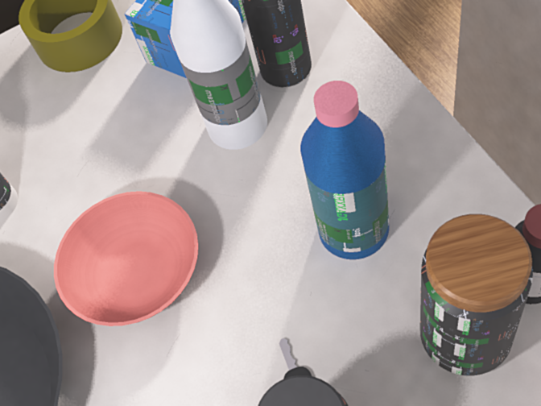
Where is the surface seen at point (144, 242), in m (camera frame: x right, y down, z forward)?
(-0.115, 0.036, 0.694)

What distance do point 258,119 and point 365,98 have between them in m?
0.110

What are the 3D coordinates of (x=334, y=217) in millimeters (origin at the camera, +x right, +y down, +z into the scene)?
(50, 11, 596)

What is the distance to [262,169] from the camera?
2.357 ft

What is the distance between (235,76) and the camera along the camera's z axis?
65.2cm

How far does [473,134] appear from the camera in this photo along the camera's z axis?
1.517 meters

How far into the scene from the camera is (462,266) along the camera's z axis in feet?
1.598

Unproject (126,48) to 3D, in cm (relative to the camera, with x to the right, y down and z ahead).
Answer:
(-15.7, -16.8, 82.7)

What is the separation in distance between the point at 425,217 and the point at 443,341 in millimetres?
151

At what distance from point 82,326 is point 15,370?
6.6cm

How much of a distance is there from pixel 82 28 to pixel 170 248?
26.5cm

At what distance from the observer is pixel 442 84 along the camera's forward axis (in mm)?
1769

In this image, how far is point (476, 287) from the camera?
47.8 cm

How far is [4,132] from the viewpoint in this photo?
79.4 cm

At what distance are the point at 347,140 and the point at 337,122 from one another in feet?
0.067

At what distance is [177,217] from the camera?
0.678 metres

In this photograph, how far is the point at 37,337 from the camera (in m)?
0.661
